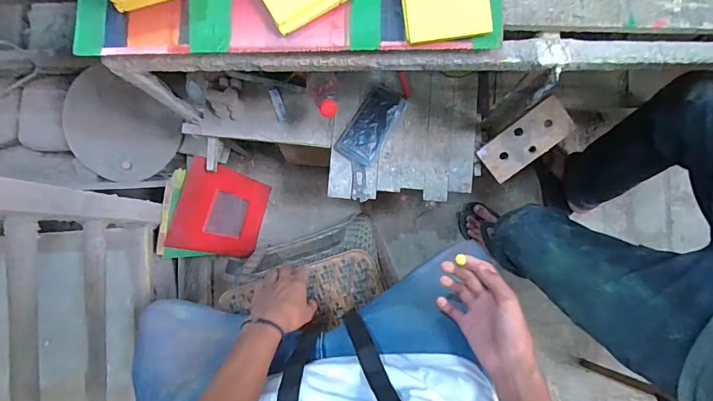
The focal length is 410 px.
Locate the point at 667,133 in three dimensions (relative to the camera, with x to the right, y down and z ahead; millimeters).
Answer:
(531, -115, 695)

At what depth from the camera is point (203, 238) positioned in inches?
38.83

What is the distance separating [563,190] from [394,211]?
1.506 ft

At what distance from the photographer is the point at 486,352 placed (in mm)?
450

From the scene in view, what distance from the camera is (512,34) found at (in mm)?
584

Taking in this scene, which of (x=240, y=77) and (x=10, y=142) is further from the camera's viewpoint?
(x=10, y=142)

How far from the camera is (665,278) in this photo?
584 millimetres

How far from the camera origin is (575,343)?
1.130 meters

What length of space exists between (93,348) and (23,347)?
15.0 cm

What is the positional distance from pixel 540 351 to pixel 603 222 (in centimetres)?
40.6

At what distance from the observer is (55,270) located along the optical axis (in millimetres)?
784

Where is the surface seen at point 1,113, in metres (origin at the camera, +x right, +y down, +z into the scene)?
(-1.017, -0.249, 1.165)

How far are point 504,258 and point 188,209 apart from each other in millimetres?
675

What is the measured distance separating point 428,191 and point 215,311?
18.84 inches

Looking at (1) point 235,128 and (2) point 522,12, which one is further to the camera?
(1) point 235,128

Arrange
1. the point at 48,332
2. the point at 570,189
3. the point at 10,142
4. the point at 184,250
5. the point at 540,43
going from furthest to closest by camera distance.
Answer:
the point at 10,142, the point at 570,189, the point at 184,250, the point at 48,332, the point at 540,43

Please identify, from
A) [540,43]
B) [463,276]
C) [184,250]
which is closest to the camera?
[463,276]

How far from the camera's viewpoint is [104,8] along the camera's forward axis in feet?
1.939

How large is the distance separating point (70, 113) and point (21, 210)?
0.755m

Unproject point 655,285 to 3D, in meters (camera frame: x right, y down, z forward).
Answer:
(0.430, 0.123, 0.585)

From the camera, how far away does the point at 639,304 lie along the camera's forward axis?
584 mm

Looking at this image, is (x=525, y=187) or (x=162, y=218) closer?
(x=162, y=218)

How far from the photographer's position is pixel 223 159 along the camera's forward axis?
3.709 ft
